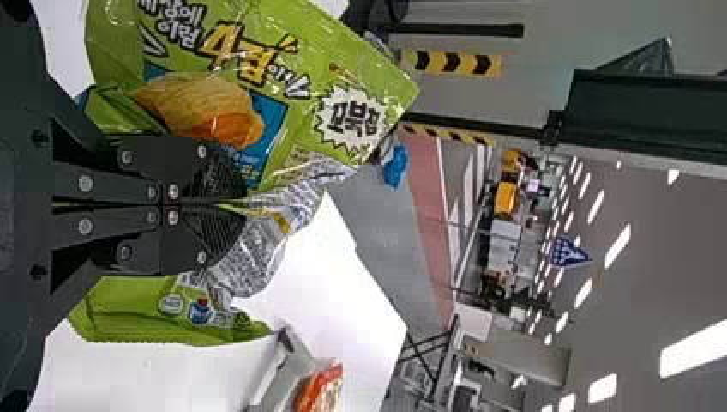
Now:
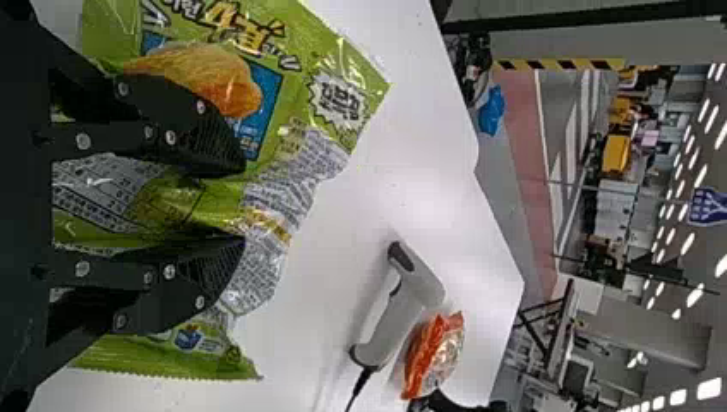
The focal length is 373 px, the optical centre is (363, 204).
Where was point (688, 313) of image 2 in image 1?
[555, 339]
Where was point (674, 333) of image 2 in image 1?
[544, 357]
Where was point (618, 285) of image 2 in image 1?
[506, 313]
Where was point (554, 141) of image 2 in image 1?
[454, 184]
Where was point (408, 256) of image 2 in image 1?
[291, 341]
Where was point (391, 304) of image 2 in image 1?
[276, 376]
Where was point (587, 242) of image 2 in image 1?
[482, 274]
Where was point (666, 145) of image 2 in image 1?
[546, 189]
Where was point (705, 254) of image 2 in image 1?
[569, 289]
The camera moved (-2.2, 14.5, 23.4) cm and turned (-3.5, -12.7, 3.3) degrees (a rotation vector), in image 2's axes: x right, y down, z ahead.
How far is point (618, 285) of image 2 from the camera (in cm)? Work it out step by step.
Same point in image 1: (506, 313)
Lens distortion: small
Without the rotation = (506, 313) rotated by (3.5, 12.7, -3.3) degrees = (614, 289)
Shift in x = 614 - 618 = -4 px, too small to triangulate
Estimated depth ≈ 834.1 cm
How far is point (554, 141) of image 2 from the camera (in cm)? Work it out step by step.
Same point in image 1: (454, 184)
Lens distortion: small
Without the rotation = (454, 184) rotated by (3.5, 12.7, -3.3) degrees = (547, 150)
Shift in y = 150 - 141 = 9 px, too small to triangulate
Estimated depth ≈ 504.9 cm
